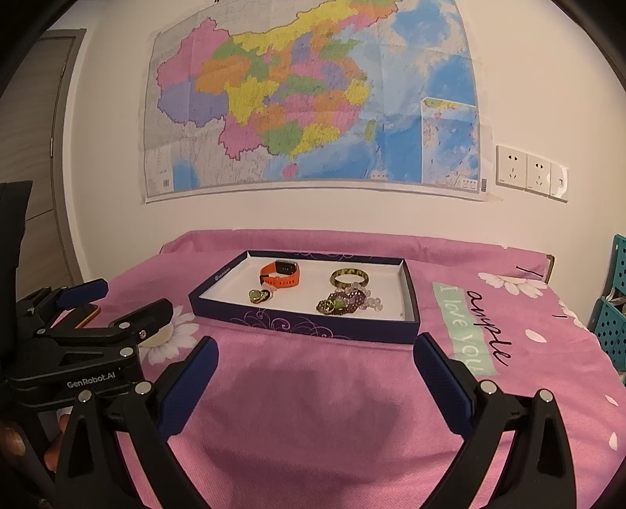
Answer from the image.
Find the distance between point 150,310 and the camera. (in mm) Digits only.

126

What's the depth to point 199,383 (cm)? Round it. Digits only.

8

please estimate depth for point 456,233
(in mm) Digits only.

454

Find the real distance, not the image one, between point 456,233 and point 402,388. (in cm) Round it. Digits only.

39

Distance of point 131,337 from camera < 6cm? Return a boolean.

False

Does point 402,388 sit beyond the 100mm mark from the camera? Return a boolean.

True

